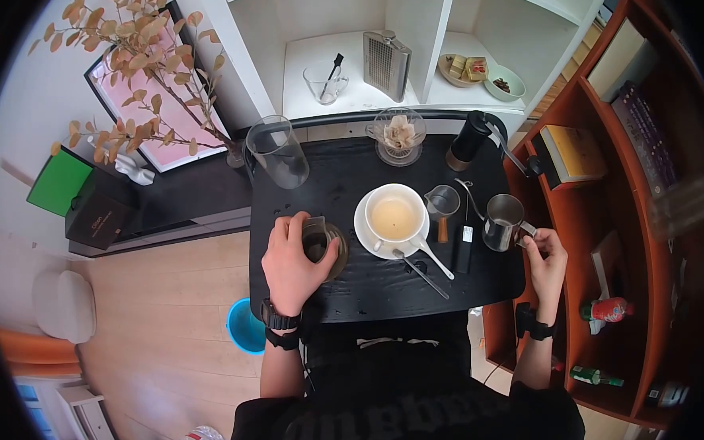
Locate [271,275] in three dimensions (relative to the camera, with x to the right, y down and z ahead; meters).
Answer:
(-0.119, 0.081, 0.342)

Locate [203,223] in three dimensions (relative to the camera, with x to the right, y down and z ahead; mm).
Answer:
(-741, 17, 1063)

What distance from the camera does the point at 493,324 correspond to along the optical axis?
1008 millimetres

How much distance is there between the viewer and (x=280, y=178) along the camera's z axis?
0.524 meters

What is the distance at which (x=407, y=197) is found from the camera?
16.41 inches

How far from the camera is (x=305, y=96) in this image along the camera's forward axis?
562 millimetres

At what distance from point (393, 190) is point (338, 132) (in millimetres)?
595

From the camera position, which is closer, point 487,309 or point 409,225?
point 409,225

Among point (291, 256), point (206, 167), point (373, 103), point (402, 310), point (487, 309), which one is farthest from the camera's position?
point (487, 309)

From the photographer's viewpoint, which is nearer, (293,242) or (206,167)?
(293,242)

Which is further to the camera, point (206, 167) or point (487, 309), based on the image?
point (487, 309)

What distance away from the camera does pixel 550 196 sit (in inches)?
21.31

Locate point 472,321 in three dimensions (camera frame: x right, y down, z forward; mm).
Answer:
(607, 510, 1046)

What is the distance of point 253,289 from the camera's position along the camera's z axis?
0.462m

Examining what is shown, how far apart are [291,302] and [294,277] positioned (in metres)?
0.038

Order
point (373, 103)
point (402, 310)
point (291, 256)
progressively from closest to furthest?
point (291, 256), point (402, 310), point (373, 103)

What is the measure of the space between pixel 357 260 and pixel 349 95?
399 mm

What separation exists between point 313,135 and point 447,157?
58.9 cm

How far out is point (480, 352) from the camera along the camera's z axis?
98.4 centimetres

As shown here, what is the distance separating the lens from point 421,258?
46.0cm

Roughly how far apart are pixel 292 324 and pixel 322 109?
0.472 m

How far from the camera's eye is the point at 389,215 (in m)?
0.456

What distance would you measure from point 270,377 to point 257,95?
53.0 centimetres
